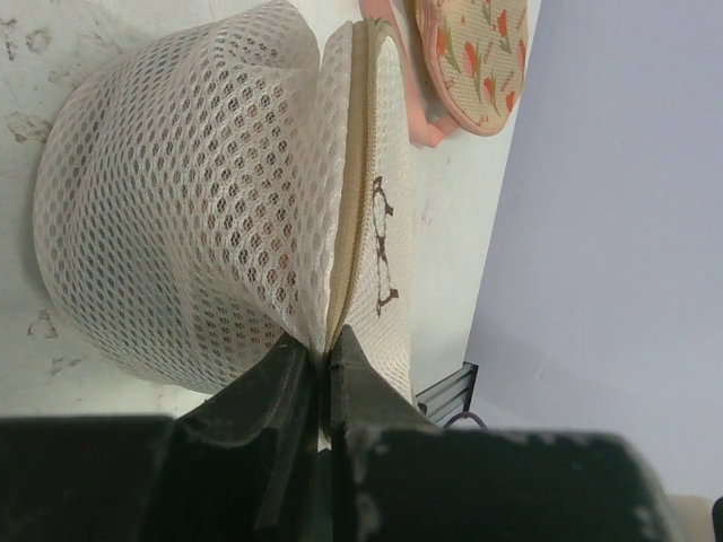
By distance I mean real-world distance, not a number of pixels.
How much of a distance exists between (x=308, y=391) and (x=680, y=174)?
72.1 centimetres

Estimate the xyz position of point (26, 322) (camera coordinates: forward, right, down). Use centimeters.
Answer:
(19.2, -13.7, 2.1)

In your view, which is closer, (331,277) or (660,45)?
(331,277)

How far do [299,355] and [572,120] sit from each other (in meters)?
0.730

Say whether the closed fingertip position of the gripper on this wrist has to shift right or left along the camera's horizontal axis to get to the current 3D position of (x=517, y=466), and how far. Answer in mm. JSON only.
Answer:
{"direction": "right", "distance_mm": 22}

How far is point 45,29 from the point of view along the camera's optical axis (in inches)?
6.91

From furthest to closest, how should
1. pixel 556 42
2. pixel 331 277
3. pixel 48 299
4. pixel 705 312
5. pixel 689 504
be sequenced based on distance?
pixel 556 42 > pixel 705 312 > pixel 689 504 > pixel 48 299 > pixel 331 277

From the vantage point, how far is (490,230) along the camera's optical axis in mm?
724

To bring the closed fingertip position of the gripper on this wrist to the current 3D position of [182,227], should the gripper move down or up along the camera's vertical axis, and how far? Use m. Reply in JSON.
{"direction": "up", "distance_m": 0.031}

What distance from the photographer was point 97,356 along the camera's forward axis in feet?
0.732

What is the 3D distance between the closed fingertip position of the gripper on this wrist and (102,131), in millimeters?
102

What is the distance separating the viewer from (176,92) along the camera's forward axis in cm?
13.9

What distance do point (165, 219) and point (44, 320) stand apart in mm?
103

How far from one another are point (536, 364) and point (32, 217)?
72.0 centimetres

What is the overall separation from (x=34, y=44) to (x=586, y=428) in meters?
0.783

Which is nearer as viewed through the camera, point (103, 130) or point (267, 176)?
point (267, 176)

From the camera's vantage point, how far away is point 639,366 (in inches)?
27.20

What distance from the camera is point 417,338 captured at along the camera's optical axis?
0.567 m

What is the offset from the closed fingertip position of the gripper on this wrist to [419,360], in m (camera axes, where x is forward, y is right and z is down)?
(0.446, 0.081, 0.090)

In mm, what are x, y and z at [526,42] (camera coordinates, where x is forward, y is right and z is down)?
(500, 167, -231)

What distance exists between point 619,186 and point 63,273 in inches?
28.01

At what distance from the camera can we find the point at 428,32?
0.384 m

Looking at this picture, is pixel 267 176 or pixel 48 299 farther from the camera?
pixel 48 299

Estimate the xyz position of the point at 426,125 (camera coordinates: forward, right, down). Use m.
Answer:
(0.436, 0.057, -0.128)

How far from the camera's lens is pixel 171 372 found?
0.556ft

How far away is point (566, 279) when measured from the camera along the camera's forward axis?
2.410 feet

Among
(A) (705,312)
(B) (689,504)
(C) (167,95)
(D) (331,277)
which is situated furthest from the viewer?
(A) (705,312)
